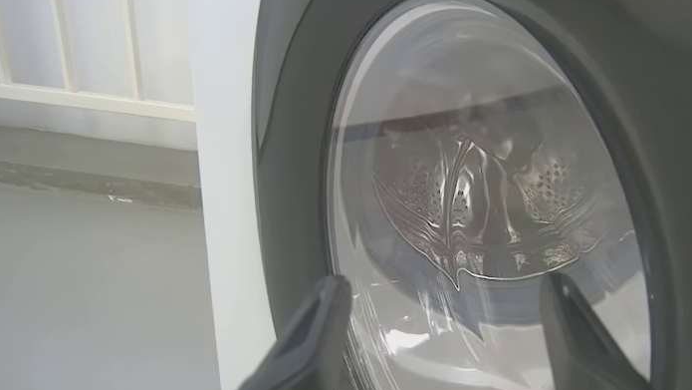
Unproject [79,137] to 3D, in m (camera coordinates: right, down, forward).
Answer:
(-0.723, -0.158, 1.495)

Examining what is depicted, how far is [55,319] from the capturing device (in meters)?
0.961

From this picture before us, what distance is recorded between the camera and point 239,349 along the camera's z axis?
1.815 ft

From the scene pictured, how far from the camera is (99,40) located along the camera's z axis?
132.7cm

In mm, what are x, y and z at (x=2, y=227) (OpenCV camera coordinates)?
(-766, 76, 1240)

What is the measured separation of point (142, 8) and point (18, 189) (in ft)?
1.909

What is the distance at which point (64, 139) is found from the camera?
151.7 centimetres

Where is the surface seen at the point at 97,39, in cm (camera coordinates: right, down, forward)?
(-60.1, -38.0, 132.6)

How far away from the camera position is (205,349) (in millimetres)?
886

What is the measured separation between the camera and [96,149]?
1.468m

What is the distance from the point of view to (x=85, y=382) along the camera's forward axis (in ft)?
2.711

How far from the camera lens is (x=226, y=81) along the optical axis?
42.9 cm

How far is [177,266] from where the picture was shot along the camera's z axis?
1112mm

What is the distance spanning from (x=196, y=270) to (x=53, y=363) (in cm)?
30.5
